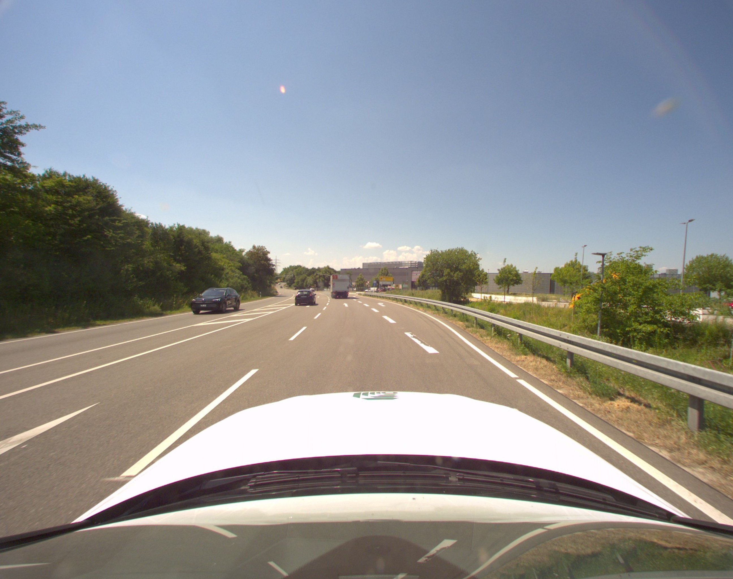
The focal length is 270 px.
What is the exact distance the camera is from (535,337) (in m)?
5.88

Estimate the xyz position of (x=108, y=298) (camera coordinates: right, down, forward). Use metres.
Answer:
(-15.89, 0.62, 16.55)

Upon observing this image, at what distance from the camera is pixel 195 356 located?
631cm

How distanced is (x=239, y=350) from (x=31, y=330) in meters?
10.8

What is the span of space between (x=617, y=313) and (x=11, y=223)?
28.9m

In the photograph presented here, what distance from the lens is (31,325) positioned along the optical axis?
11.6m

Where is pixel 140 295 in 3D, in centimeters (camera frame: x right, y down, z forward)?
(-1659, 56, 1966)

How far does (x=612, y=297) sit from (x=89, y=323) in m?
25.6

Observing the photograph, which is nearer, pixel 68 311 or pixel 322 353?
pixel 322 353

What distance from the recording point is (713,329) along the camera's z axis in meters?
11.3

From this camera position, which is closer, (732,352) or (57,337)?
(57,337)

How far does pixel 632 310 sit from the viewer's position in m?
13.4

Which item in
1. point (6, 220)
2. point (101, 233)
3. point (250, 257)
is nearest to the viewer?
point (6, 220)

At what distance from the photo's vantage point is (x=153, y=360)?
5.95 m

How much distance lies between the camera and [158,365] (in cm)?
559

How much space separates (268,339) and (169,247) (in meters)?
22.3

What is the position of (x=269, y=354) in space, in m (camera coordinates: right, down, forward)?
(-2.39, 1.53, 6.42)

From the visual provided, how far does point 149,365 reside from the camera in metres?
5.56

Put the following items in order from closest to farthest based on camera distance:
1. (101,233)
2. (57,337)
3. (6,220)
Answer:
(57,337) < (6,220) < (101,233)

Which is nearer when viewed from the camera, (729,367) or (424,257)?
(729,367)

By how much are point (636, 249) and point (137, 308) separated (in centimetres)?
2881

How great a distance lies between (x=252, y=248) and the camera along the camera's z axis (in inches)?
2247

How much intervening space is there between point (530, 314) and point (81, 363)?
967 inches
